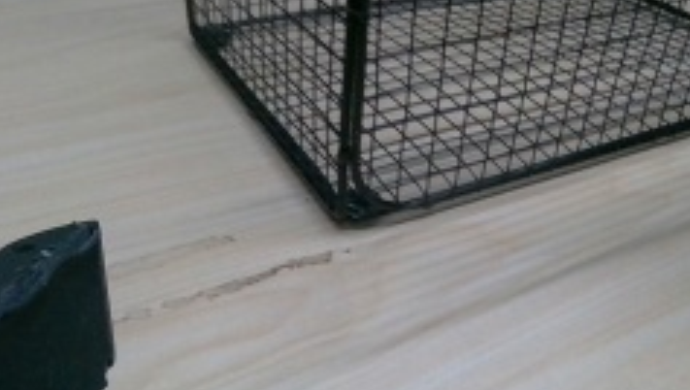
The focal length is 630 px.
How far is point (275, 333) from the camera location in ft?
0.682

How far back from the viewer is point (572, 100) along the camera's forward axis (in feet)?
1.110

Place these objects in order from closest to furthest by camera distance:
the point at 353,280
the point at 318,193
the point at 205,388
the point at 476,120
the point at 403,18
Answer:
the point at 205,388
the point at 353,280
the point at 318,193
the point at 476,120
the point at 403,18

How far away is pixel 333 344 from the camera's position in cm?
20.4

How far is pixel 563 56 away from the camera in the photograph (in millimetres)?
375

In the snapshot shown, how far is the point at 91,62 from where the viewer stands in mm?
364

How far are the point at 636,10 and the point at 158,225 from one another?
1.248 ft

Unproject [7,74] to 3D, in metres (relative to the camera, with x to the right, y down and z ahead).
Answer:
(-0.185, -0.066, 0.351)

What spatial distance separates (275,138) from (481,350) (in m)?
0.140

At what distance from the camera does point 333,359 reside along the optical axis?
199 mm

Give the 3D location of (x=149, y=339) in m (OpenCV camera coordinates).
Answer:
(-0.063, 0.047, 0.205)

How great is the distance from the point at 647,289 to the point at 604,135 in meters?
0.107

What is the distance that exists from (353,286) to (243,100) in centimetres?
14.3

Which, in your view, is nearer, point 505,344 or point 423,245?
point 505,344

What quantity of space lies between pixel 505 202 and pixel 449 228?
0.032 m

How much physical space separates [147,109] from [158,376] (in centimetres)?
16.7

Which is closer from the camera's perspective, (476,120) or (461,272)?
(461,272)

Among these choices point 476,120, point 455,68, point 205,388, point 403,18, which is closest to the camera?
point 205,388

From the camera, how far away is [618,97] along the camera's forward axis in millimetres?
344

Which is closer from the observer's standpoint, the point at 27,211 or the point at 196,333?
the point at 196,333

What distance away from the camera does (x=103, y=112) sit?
0.319 meters

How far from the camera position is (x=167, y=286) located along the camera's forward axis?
0.224 meters

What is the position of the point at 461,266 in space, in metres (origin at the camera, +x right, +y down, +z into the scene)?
(0.044, 0.027, 0.235)
